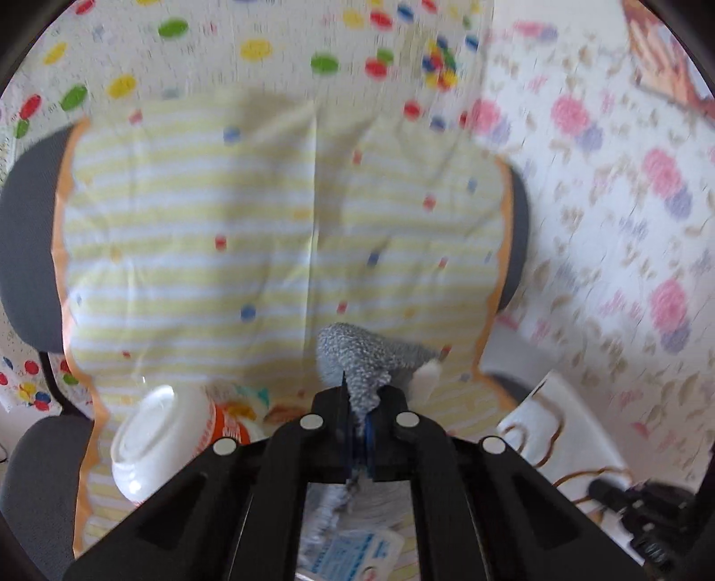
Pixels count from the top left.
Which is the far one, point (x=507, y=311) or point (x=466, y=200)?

point (x=507, y=311)

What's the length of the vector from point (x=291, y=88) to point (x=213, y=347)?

about 0.412 meters

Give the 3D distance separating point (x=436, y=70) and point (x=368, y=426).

about 0.710 meters

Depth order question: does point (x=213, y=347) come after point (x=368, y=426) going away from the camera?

yes

